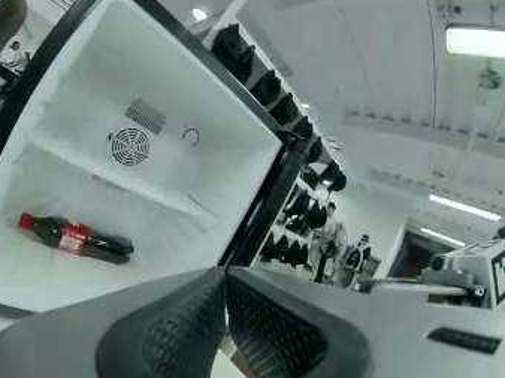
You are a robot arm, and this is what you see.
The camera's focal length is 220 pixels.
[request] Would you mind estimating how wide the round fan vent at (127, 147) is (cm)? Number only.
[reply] 8.0
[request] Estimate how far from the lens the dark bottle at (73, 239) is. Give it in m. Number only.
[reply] 0.369
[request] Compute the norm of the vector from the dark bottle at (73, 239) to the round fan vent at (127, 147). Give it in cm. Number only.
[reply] 21.1
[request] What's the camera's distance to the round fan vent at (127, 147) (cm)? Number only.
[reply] 44.2
